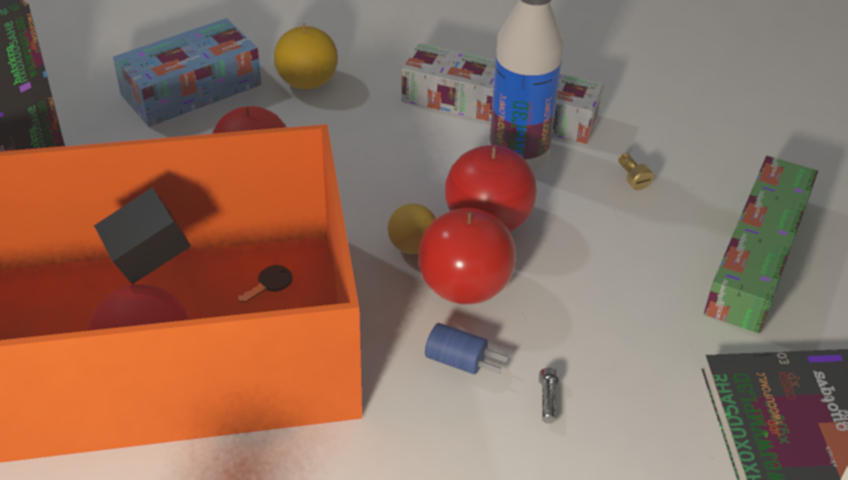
Between the block at [142, 236] and the box at [187, 71], the greater distance from the camera belongs to the box.
The distance from the camera to the spot at [733, 270] comes out to 89 cm.
The difference in camera distance, the spot at [819, 139] minus the bolt at [548, 393], is 25 cm.
The distance between the lens and the spot at [81, 404] is 76 cm.
The 3D distance between the bolt at [548, 393] and the spot at [160, 130] comes to 47 cm.
From the viewpoint of this photo, the spot at [160, 130] is 106 cm away.
The distance from the camera to the spot at [578, 82] comes out to 107 cm.
Measured in 3D, the distance from the box at [187, 71] to the spot at [733, 270] is 53 cm.
